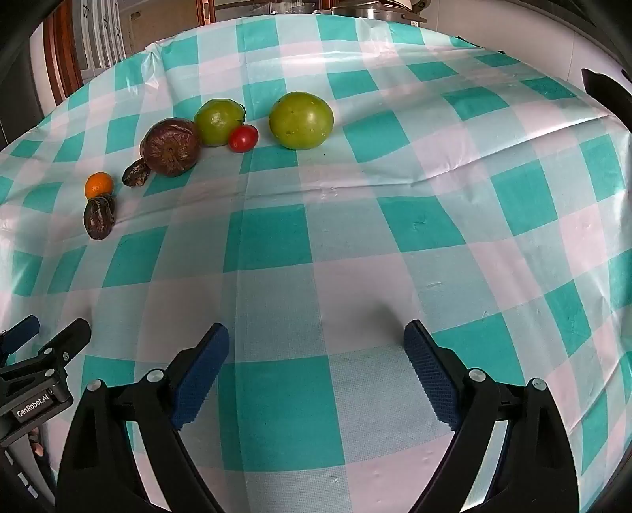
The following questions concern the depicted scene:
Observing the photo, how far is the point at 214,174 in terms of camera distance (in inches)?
8.60

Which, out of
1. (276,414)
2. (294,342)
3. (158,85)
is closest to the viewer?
(276,414)

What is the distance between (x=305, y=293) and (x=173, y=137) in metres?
0.195

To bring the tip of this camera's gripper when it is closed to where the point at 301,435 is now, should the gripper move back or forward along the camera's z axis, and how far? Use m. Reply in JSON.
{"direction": "back", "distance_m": 0.037}

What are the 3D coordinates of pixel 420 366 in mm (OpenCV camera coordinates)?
(44, 45, 91)

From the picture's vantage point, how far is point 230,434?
0.090 meters

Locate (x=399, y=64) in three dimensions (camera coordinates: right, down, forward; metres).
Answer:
(0.115, -0.275, 0.242)

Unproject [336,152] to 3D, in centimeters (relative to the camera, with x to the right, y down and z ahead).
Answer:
(1.9, -11.1, 23.1)

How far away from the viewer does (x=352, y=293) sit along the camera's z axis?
137 mm

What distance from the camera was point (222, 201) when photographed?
0.190 meters

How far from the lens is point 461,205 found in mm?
179

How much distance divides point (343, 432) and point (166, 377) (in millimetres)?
80

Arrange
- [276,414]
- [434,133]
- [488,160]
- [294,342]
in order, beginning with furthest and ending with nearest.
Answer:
1. [434,133]
2. [488,160]
3. [294,342]
4. [276,414]

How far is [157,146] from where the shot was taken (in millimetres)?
179

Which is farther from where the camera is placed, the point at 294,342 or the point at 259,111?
the point at 259,111

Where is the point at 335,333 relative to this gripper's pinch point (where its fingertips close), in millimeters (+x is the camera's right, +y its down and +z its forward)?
(9, 1, -6)

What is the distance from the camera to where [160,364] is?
0.109m

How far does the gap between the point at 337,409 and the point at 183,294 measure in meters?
0.113

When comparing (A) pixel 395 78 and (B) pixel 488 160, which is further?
(A) pixel 395 78

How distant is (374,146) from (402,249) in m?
0.121

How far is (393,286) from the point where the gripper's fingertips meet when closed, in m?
0.050

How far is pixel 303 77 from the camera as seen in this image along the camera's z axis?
0.255 metres

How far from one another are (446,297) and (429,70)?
0.299 metres

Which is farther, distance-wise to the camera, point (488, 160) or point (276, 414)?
point (488, 160)

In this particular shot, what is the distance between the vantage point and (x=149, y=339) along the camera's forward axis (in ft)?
0.387

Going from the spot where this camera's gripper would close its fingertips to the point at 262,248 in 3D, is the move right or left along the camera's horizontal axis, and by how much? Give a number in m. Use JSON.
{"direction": "left", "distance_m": 0.038}

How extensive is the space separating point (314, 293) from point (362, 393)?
62mm
